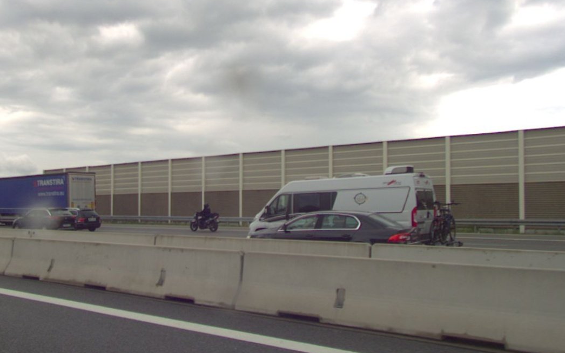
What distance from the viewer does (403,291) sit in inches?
253

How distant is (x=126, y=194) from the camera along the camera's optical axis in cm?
5188

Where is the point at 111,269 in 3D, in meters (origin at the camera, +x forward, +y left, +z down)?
(8.93, 2.95, 1.57)

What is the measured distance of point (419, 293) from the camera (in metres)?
6.33

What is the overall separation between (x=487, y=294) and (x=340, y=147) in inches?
1371

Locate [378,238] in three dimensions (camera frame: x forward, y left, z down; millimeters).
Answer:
(13361, -2197, 1428)

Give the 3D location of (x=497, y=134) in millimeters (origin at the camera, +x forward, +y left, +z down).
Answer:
(35652, -12648, -2429)

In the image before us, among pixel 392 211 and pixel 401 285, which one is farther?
pixel 392 211

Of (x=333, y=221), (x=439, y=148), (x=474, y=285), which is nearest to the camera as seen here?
(x=474, y=285)

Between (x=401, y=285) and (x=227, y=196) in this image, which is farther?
(x=227, y=196)

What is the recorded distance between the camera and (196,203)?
46901 mm

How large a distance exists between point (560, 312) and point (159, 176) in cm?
4623

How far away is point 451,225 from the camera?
676 inches

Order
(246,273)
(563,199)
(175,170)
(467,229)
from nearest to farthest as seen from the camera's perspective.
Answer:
(246,273)
(467,229)
(563,199)
(175,170)

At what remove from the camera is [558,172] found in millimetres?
33782

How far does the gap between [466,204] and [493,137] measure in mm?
20449

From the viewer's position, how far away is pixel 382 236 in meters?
13.3

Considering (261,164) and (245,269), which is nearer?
(245,269)

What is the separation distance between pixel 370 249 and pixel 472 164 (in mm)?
26818

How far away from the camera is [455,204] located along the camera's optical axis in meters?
17.0

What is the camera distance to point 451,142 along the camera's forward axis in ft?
121

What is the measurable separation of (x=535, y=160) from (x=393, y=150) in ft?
26.8

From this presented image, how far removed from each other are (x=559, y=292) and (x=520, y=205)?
30917mm
